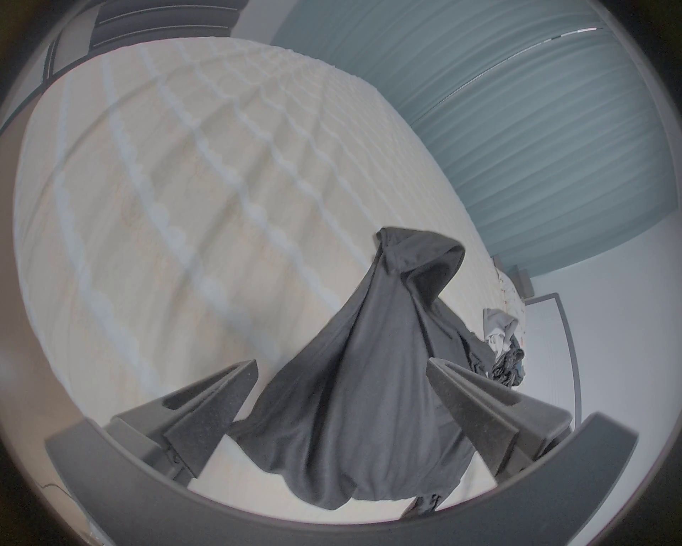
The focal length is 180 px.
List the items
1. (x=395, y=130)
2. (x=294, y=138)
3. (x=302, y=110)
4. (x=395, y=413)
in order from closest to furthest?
(x=395, y=413) → (x=294, y=138) → (x=302, y=110) → (x=395, y=130)

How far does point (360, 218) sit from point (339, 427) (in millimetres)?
247

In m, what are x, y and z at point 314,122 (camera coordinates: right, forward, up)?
(-0.043, 0.264, 0.261)

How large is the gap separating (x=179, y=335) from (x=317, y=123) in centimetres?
35.4

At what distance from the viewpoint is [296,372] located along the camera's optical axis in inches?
5.29

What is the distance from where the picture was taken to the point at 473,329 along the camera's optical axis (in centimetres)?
43.7

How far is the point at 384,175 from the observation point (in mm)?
356

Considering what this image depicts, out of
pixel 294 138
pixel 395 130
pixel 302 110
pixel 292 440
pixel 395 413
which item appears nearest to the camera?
pixel 292 440

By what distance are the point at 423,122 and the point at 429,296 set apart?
4.762 ft

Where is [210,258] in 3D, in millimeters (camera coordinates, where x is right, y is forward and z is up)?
(-99, 124, 11)

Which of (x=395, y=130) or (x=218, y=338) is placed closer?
(x=218, y=338)

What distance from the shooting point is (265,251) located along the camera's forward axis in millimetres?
155

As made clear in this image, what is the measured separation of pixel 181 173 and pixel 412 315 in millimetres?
319

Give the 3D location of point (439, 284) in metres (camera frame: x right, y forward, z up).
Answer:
(0.140, 0.238, -0.017)

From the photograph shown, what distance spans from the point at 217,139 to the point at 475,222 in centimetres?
172.9

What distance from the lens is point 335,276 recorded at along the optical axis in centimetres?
19.3

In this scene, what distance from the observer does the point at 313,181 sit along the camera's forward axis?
217 mm

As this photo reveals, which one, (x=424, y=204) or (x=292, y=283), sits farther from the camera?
(x=424, y=204)

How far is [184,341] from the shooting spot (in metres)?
0.098

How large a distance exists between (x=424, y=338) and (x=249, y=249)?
0.265 meters

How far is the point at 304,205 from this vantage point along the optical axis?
0.196 meters

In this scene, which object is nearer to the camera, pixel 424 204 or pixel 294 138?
pixel 294 138

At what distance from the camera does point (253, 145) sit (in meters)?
0.175
